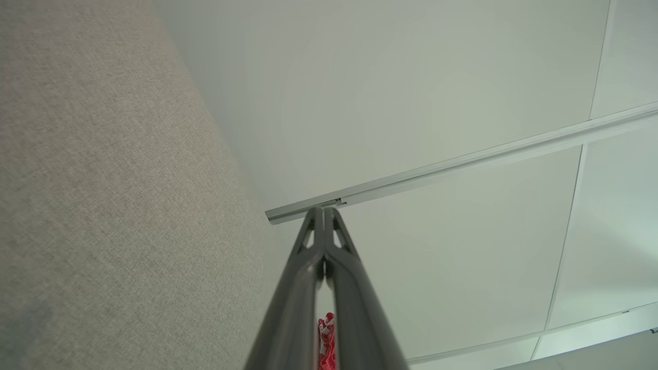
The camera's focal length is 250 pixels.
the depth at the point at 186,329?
0.206 metres.
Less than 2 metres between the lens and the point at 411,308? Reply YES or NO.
YES.
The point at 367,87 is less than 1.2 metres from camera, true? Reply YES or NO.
YES.
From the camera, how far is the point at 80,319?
0.137 metres.
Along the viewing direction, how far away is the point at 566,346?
1.259 metres.
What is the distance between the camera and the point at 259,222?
0.428 metres.
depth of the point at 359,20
0.568 metres.
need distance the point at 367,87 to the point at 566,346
1.690 metres.
